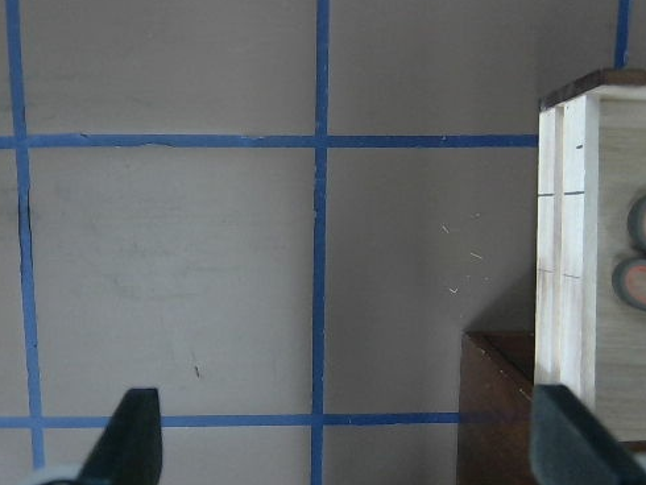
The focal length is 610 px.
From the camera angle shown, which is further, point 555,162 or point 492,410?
point 492,410

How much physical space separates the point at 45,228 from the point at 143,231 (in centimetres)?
7.9

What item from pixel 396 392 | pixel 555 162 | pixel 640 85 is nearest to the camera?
pixel 640 85

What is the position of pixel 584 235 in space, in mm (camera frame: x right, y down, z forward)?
(156, -5, 370)

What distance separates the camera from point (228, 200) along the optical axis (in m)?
0.492

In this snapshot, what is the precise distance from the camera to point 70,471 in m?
0.513

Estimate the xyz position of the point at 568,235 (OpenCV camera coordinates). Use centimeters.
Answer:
(15.3, -0.5, 38.7)

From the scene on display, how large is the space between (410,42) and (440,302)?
0.214 meters

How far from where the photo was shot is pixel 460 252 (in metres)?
0.512

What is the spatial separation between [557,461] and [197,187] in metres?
0.402

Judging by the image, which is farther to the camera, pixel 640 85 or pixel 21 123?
pixel 21 123

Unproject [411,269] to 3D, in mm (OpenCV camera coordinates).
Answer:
(74, 22, 510)

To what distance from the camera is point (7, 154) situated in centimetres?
47.9

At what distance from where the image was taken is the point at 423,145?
19.51 inches

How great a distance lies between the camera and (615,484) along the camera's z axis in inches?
4.04

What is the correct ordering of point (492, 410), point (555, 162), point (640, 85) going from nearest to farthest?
1. point (640, 85)
2. point (555, 162)
3. point (492, 410)

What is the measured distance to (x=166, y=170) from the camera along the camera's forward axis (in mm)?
485

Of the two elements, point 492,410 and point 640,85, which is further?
point 492,410

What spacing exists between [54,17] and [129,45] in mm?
66

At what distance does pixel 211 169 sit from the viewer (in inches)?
19.19

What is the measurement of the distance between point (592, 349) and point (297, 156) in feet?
0.834

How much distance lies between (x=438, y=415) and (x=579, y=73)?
307mm

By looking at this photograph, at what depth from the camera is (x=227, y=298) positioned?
50.2 cm
